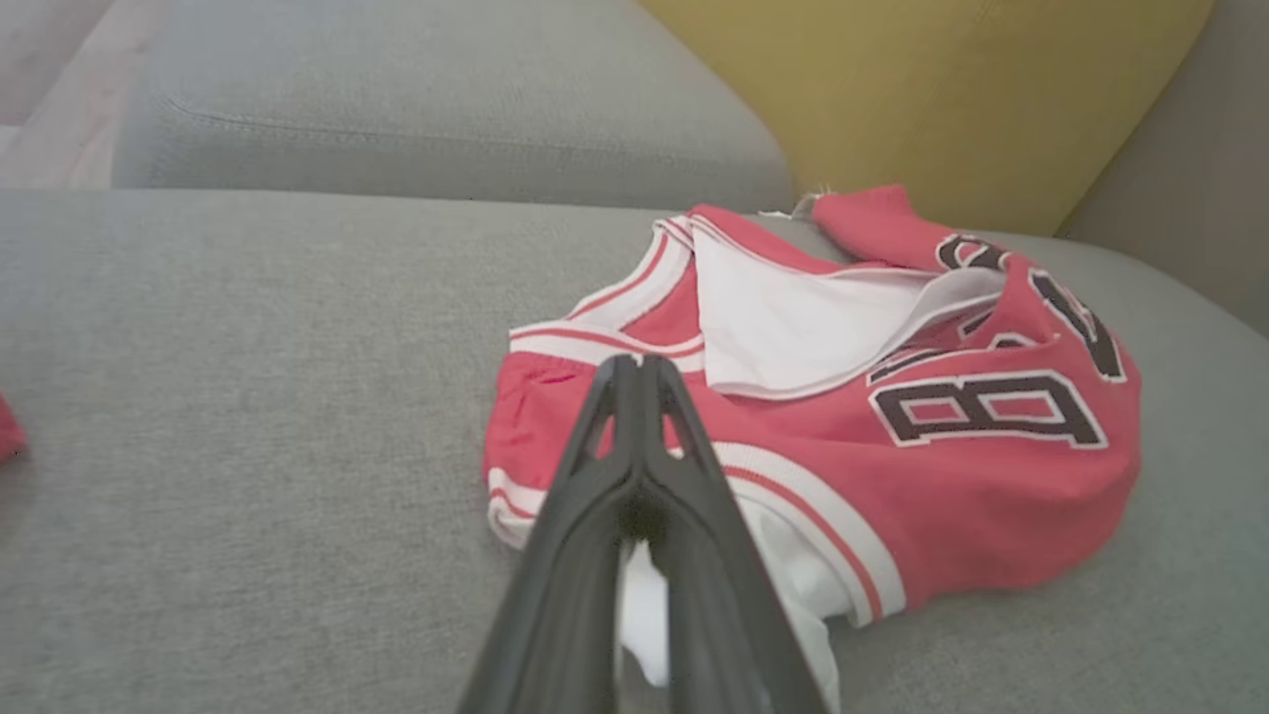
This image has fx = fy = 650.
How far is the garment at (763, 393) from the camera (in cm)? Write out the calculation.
Real span ≈ 20.3 cm
Edges: (579, 304), (1089, 553)
Span in the image = √((1089 - 579)² + (553 - 304)²) = 568 px
Distance = focal length · real span / span in the image = 650 · 20.3 / 568 = 23.2 cm
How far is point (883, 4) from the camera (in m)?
0.581
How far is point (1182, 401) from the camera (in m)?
0.353
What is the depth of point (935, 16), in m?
0.539
